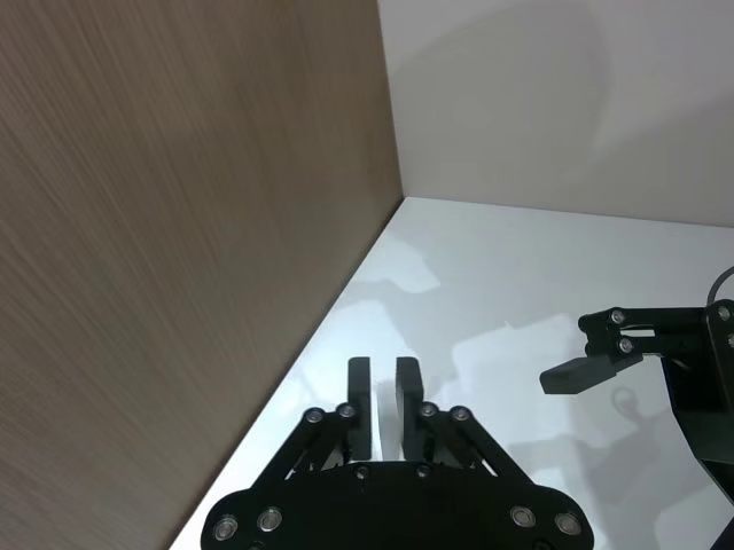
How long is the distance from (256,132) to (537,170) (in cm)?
39.6

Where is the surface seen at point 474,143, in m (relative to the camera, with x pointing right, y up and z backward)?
(0.150, 0.185, -0.623)

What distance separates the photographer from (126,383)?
1.011 feet

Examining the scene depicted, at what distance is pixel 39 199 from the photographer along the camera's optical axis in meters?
0.241

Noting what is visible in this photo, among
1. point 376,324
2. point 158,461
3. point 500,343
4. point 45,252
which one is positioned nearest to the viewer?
point 45,252

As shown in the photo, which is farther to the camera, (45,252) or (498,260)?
(498,260)

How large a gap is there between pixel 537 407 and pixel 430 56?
433 millimetres

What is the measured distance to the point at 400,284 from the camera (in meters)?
0.576

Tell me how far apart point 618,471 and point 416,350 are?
8.38 inches

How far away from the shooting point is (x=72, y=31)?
9.58 inches

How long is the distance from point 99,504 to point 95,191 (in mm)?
209

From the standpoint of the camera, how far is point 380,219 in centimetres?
66.3

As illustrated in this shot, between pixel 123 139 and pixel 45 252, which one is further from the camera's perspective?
pixel 123 139

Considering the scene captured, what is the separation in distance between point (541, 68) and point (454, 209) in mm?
226

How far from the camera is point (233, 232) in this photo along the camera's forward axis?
1.258ft

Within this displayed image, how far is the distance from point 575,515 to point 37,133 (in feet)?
0.953

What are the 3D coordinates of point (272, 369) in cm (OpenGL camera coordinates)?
(-9.8, -9.6, -47.2)

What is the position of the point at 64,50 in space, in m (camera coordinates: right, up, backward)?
(-0.163, 0.123, -0.241)

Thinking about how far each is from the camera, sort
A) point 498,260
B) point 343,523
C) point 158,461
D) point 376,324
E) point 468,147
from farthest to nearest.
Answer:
point 468,147
point 498,260
point 376,324
point 158,461
point 343,523

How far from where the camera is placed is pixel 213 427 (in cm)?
40.0

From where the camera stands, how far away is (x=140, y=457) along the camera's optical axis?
329mm

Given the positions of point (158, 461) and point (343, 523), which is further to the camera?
point (158, 461)

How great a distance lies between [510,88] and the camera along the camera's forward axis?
55.3cm
